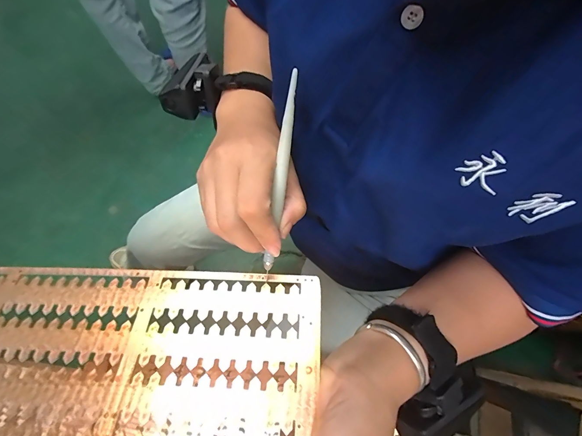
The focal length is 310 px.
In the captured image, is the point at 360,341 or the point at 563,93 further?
the point at 360,341

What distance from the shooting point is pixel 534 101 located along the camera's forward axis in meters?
0.147

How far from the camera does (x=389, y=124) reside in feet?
0.650

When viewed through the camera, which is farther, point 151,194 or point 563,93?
point 151,194

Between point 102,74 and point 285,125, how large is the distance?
4.295 feet

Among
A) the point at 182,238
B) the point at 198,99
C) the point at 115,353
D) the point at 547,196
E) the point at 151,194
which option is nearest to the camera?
the point at 547,196

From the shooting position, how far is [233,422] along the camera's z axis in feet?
0.615

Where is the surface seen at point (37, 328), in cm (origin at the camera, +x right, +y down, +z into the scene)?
(-18.5, 8.1, 22.6)

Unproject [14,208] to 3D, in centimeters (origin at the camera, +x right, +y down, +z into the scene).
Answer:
(-97.2, -3.4, 110.1)

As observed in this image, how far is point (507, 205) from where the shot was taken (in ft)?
0.584

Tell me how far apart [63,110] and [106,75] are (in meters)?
0.215

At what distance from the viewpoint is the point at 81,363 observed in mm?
211

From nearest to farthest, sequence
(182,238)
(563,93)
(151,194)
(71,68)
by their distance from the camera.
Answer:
(563,93)
(182,238)
(151,194)
(71,68)

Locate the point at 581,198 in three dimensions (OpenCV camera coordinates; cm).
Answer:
(15.3, -1.0, 15.9)

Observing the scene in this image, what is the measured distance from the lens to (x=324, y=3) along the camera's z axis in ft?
0.641

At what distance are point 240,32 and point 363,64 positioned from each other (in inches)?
7.67

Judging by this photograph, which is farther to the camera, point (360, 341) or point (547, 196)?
point (360, 341)

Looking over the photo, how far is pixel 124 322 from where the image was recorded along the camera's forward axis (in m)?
0.225

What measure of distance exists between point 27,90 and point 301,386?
1505 mm

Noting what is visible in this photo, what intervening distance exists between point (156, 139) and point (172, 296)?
1027mm

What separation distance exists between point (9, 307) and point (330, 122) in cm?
28.1

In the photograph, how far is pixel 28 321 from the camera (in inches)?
9.08

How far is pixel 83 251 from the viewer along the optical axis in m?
1.110
